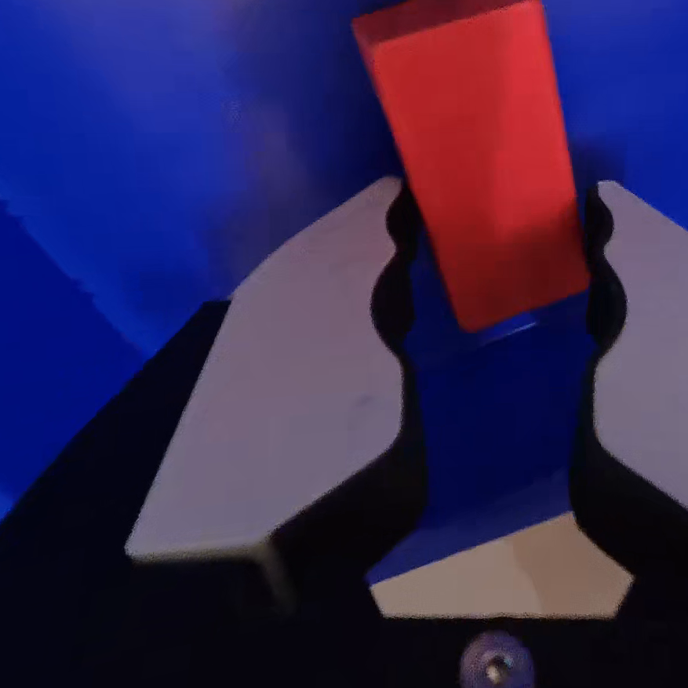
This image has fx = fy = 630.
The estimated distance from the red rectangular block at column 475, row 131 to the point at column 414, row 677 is 8.2 centimetres.
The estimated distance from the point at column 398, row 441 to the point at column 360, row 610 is 1.9 centimetres.
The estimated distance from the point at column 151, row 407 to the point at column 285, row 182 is 7.6 centimetres.
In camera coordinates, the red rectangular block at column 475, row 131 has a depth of 10.4 centimetres.
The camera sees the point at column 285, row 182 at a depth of 14.7 centimetres.
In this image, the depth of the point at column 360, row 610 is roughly 6.2 centimetres.
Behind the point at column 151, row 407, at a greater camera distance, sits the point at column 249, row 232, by 7.1 centimetres.
